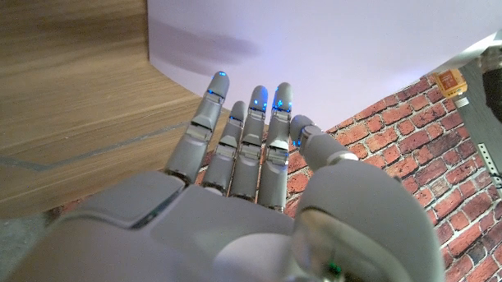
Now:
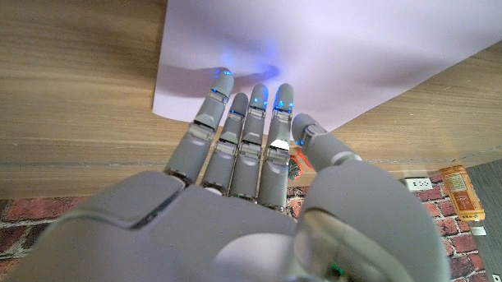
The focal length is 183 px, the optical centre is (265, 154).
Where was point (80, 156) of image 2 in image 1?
[117, 136]
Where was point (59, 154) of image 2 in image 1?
[101, 138]
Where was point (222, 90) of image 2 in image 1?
moved
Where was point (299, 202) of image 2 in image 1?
hidden
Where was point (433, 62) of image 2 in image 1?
out of view
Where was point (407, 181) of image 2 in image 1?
hidden
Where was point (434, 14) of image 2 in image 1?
out of view
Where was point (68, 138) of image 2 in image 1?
[108, 117]
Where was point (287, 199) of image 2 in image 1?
hidden
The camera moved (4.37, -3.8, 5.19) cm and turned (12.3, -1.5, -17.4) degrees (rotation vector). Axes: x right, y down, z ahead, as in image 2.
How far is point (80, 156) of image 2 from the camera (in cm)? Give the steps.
Match in image 1: (117, 136)
Lens distortion: small
Corrected for the turn = (117, 136) rotated by (-12.3, 1.5, 17.4) degrees = (134, 134)
Shift in x = 134 − 80 = 54 px
Pixels from centre = 134 − 265 = -131 px
Depth = (focal length × move right − pixels from centre × move ahead) ÷ shift = (183 × 4.37 − (-131) × 5.19) ÷ 54 = (799.71 − (-679.89)) ÷ 54 = 1479.6 ÷ 54 = 27.4 cm
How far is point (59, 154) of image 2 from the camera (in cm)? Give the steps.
Match in image 1: (101, 138)
Lens distortion: small
Corrected for the turn = (101, 138) rotated by (-12.3, 1.5, 17.4) degrees = (119, 131)
Shift in x = 119 − 59 = 60 px
Pixels from centre = 119 − 265 = -146 px
Depth = (focal length × move right − pixels from centre × move ahead) ÷ shift = (183 × 4.37 − (-146) × 5.19) ÷ 60 = (799.71 − (-757.74)) ÷ 60 = 1557.45 ÷ 60 = 26.0 cm
